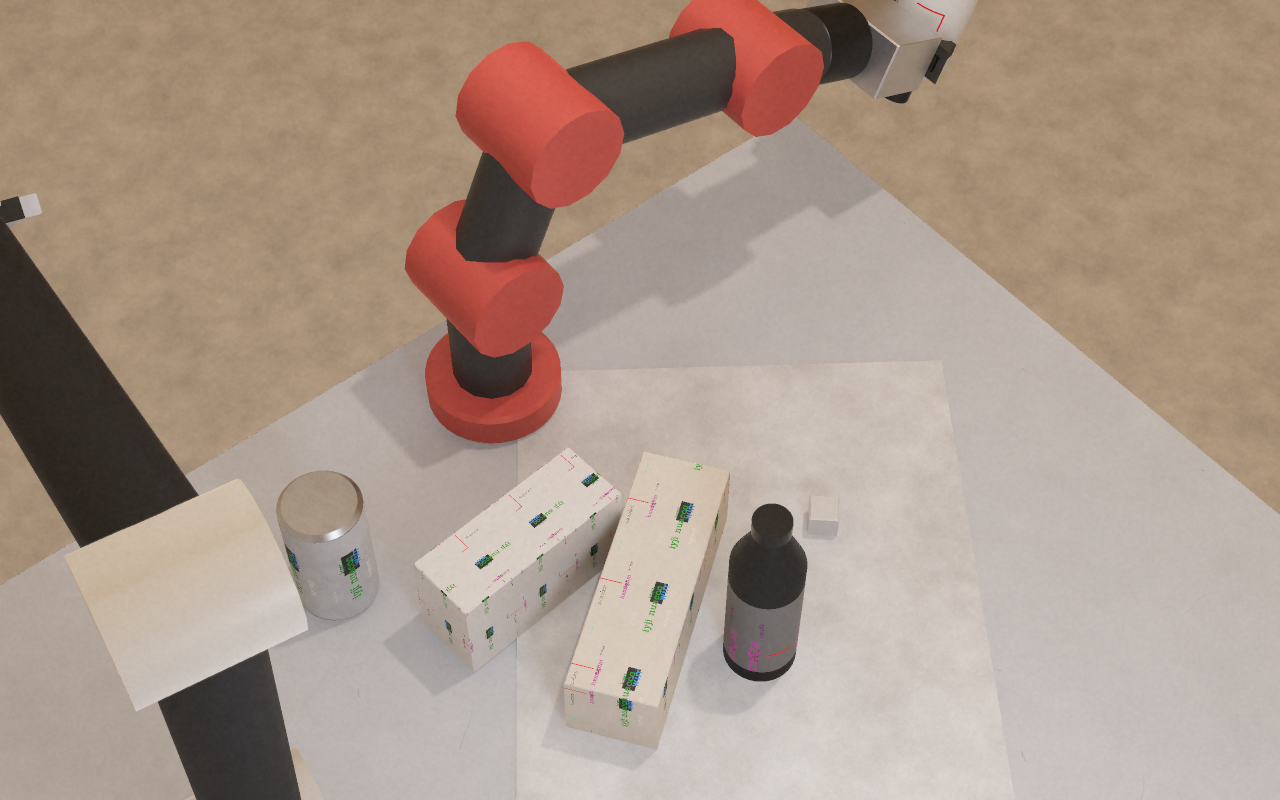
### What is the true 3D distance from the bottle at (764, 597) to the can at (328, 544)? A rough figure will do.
1 ft

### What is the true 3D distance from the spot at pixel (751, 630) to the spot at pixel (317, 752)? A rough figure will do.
1 ft

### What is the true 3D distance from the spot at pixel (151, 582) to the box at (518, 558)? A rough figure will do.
2 ft

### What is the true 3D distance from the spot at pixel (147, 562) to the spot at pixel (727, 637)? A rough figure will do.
2 ft

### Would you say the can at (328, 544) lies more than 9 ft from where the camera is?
no

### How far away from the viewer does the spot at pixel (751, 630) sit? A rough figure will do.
5 ft

